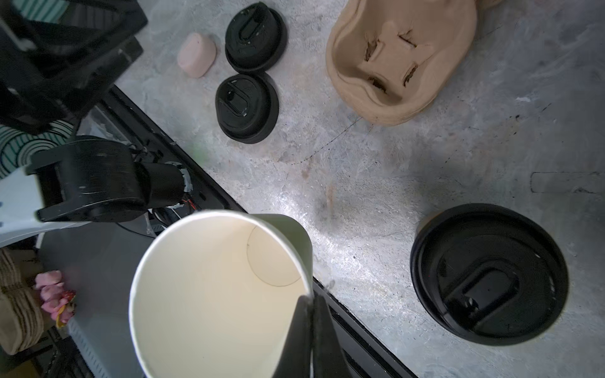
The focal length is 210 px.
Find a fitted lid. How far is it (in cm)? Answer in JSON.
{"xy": [488, 266], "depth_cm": 13.3}
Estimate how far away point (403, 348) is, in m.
0.249
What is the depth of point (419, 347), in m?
0.244
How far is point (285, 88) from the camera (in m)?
0.291
